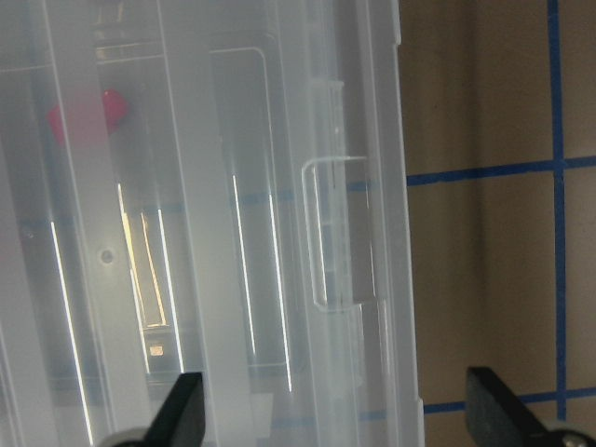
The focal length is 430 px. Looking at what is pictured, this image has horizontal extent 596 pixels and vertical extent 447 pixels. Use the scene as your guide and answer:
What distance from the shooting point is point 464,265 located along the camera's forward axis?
42.9cm

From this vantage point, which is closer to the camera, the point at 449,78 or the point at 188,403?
the point at 188,403

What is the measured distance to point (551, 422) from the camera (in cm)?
44.9

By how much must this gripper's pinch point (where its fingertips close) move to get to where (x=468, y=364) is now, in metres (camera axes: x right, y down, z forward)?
(0.162, 0.087, 0.284)

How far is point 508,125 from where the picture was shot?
16.07 inches

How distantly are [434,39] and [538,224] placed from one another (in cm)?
20.4

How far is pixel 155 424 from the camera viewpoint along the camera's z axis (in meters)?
0.113

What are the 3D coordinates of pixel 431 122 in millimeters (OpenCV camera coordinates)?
(124, -95, 408)

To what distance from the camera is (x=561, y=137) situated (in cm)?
41.0

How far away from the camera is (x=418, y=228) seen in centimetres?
42.3

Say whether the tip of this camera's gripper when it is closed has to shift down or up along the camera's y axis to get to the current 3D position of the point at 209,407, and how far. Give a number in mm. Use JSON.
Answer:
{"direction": "down", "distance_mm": 91}

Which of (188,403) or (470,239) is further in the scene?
(470,239)

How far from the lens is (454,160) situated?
0.413 metres

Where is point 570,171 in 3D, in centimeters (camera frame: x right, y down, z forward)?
(26.0, -5.0, 41.4)

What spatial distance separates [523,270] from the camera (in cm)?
42.9

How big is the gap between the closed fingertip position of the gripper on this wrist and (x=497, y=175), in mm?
328

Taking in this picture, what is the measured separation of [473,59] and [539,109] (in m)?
0.079

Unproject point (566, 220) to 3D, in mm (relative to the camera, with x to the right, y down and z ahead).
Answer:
(260, -3, 421)

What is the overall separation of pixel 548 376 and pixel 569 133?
0.808 feet

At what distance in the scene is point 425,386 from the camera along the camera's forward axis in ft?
1.470

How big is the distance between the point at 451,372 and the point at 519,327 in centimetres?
8.3

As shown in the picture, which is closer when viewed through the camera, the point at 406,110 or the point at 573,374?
the point at 406,110

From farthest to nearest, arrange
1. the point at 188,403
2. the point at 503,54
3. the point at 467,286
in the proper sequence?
1. the point at 467,286
2. the point at 503,54
3. the point at 188,403

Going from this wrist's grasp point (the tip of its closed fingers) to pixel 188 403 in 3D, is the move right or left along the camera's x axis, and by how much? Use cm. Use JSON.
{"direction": "left", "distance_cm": 4.4}

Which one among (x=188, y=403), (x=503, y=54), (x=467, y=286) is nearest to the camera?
(x=188, y=403)

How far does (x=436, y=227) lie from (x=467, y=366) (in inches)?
5.88

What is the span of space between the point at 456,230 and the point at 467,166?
6.3 centimetres
